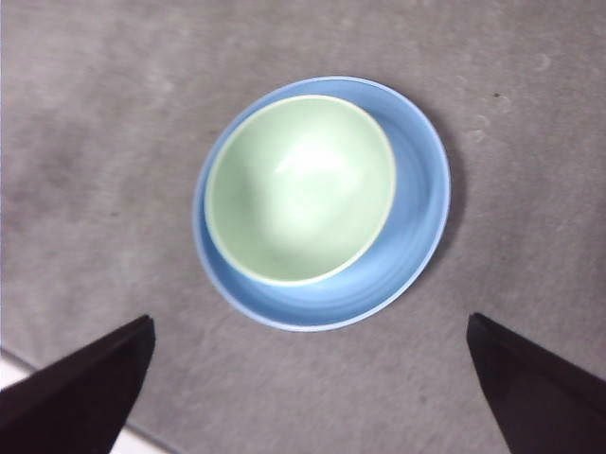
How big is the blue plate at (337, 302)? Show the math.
Actual span ≈ 19.9 cm
Edges: (193, 203), (448, 203)
Span in pixels = 448 - 193 = 255 px
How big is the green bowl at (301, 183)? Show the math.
Actual span ≈ 13.8 cm
Edges: (205, 189), (394, 189)
Span in pixels = 394 - 205 = 189 px
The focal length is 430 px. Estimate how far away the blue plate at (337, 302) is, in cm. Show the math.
Depth = focal length × actual span / span in pixels = 430 × 19.9 / 255 = 33.6 cm
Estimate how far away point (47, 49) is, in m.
0.495
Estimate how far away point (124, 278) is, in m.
0.382
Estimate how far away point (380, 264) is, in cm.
31.7
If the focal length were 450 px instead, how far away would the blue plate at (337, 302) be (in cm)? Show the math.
Depth = focal length × actual span / span in pixels = 450 × 19.9 / 255 = 35.1 cm
